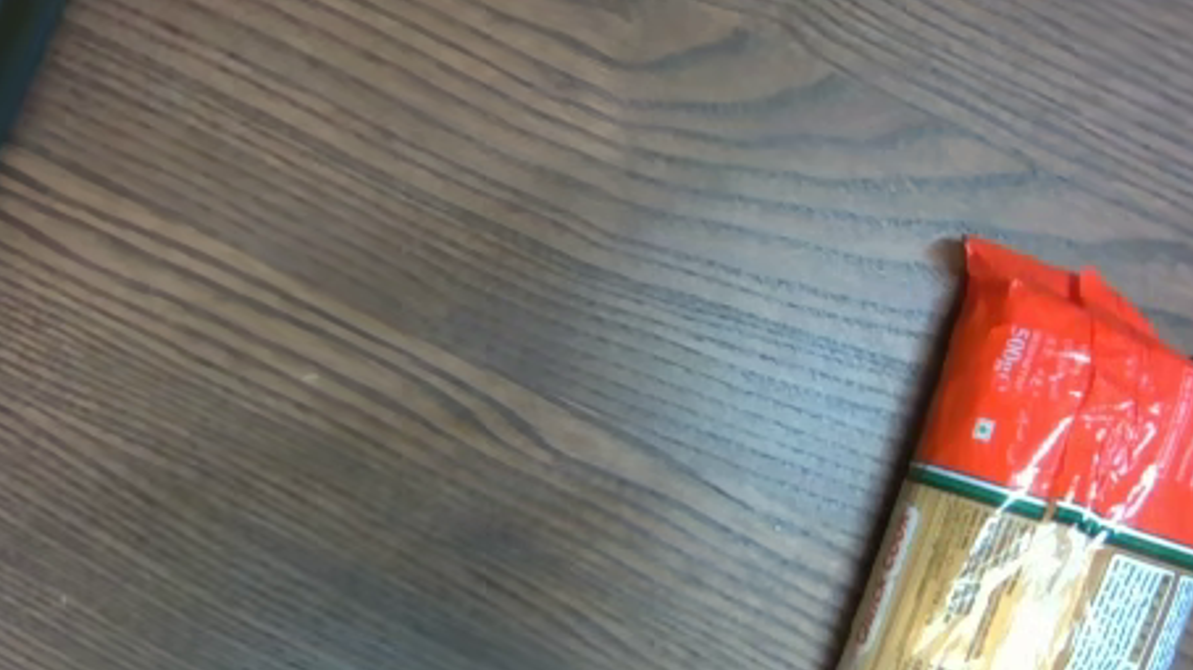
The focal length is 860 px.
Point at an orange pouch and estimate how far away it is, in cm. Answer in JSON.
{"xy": [1062, 503], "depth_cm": 22.1}
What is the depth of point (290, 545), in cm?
25.7
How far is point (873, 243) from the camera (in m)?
0.252
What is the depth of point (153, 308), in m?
0.254
